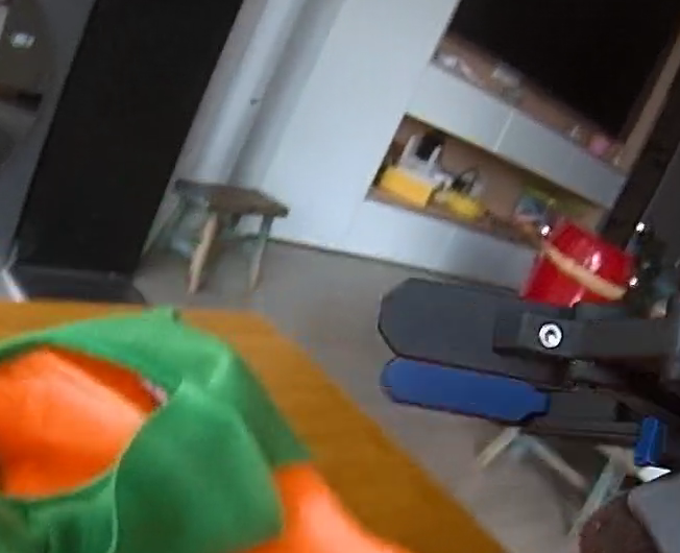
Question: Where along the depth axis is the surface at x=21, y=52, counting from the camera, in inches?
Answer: roughly 52.1 inches

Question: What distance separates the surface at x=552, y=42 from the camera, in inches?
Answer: roughly 118.5 inches

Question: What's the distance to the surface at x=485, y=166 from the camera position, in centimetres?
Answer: roughly 327.0 centimetres

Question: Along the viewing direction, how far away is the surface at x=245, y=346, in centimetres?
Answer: roughly 49.0 centimetres

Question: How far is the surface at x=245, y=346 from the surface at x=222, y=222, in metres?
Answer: roughly 1.559 metres

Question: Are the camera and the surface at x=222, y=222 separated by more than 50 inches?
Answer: yes

